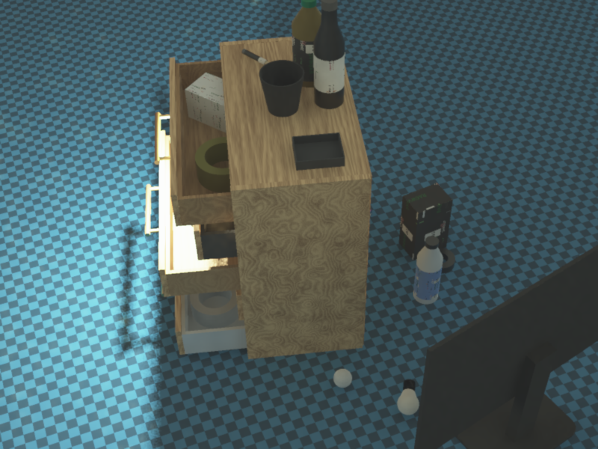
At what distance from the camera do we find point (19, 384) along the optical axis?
1.956 meters

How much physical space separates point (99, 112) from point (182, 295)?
840mm

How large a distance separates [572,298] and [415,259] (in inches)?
24.06

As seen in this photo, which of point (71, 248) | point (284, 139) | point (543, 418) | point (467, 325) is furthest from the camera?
point (71, 248)

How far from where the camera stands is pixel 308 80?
1.823 meters

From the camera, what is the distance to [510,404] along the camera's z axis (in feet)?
6.173

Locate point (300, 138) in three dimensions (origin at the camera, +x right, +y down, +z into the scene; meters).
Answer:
(0.004, -0.162, 1.700)

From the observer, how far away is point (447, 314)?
2.066 meters

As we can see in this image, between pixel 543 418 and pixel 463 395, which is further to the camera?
pixel 543 418

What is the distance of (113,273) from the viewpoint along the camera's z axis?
2.177 meters

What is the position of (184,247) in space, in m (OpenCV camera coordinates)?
(-0.248, 0.049, 1.937)

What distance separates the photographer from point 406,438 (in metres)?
1.842

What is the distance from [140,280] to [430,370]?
0.935 m

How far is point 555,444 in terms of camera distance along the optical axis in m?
1.813

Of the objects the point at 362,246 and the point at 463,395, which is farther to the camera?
the point at 362,246

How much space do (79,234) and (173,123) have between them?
615 mm

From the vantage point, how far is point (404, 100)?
2.627 meters

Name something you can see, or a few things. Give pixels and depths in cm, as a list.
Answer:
- cup (282, 96): 172.2 cm
- bottle (428, 272): 200.9 cm
